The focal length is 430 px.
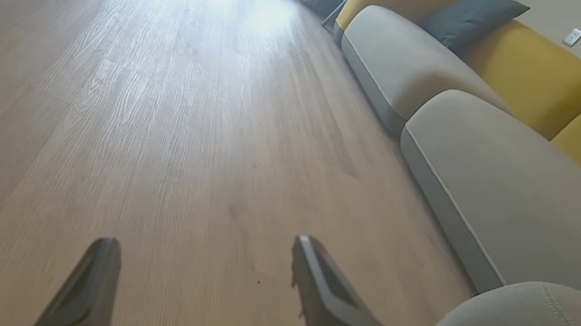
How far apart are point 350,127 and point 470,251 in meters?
0.697

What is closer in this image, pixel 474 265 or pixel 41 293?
pixel 41 293

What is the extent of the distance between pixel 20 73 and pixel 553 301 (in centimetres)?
111.2

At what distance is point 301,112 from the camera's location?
1.688 meters

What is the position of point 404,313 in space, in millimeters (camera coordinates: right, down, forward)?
(264, 357, 1045)

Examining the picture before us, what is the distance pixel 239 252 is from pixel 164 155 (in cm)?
30.4

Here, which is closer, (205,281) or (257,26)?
(205,281)

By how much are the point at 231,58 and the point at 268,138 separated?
52.6 centimetres

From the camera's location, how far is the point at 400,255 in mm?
1254

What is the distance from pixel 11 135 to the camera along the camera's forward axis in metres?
0.768

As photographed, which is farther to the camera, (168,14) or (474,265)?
(168,14)

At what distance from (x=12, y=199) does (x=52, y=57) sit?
537 millimetres

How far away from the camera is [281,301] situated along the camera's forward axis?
839 millimetres

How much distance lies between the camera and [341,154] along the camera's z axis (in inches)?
62.08

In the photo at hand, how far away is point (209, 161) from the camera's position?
3.566ft

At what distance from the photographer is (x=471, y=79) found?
6.678 feet

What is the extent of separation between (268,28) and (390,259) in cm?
159.2

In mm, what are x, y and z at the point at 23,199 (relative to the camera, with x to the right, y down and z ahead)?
(-456, 61, 672)

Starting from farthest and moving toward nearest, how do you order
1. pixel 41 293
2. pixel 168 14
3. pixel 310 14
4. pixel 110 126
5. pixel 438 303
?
pixel 310 14, pixel 168 14, pixel 438 303, pixel 110 126, pixel 41 293

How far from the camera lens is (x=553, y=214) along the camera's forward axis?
1190 millimetres

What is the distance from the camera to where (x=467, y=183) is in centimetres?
146.4

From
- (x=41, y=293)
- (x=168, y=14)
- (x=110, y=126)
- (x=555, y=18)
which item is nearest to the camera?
(x=41, y=293)

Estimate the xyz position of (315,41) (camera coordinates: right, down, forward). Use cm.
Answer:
(13.5, -72.7, 272.3)
